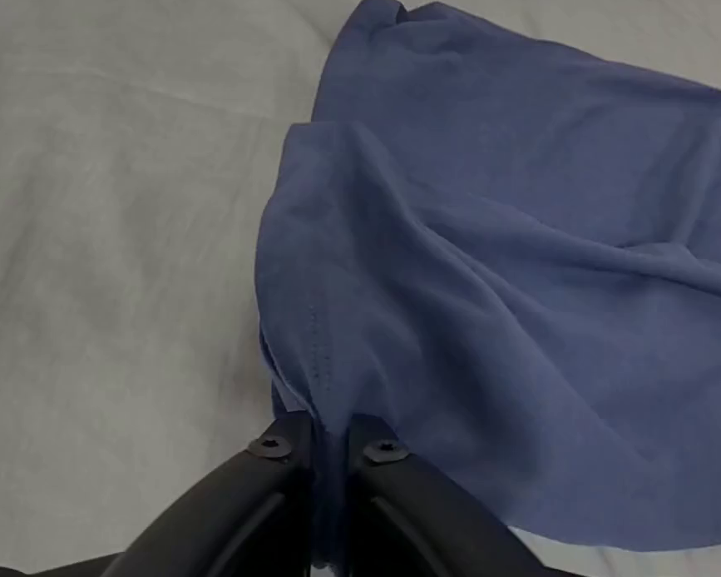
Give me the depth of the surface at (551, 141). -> Estimated at 23.5 cm.
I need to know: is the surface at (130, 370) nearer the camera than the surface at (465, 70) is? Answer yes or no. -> Yes.
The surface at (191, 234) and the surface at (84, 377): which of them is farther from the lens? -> The farther one is the surface at (191, 234).
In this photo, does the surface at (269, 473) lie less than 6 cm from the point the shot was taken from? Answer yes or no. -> No.
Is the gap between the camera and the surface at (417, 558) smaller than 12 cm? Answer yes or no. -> Yes.
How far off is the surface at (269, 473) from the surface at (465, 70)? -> It's about 23.7 cm.
